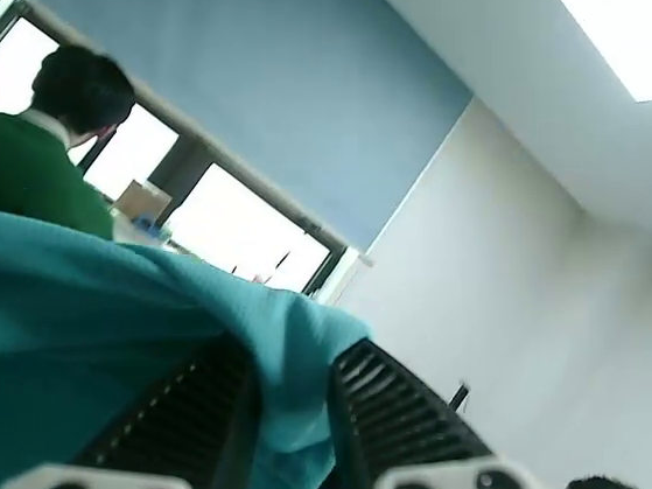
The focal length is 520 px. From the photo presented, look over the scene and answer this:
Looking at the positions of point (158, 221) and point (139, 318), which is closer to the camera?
point (139, 318)

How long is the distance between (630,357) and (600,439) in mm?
477

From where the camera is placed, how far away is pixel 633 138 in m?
2.505

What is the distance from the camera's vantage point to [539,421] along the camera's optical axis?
300.5cm

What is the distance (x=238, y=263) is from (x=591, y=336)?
6.806ft

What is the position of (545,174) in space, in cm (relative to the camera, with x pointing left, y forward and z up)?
(-131.5, 314.4, 42.0)

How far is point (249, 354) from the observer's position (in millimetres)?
117

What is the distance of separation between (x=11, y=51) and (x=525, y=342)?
10.169 ft

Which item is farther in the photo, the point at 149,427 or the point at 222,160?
the point at 222,160

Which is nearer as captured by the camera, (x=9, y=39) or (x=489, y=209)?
(x=9, y=39)

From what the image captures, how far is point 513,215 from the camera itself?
3.113m

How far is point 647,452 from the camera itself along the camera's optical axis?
2634mm

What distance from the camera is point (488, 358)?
10.454 ft

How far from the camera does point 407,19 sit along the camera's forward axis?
2675 mm

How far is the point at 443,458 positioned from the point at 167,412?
0.161 ft

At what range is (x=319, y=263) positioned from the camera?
2.708 metres

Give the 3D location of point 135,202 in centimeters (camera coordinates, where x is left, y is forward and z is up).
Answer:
(80.9, 225.7, 17.9)
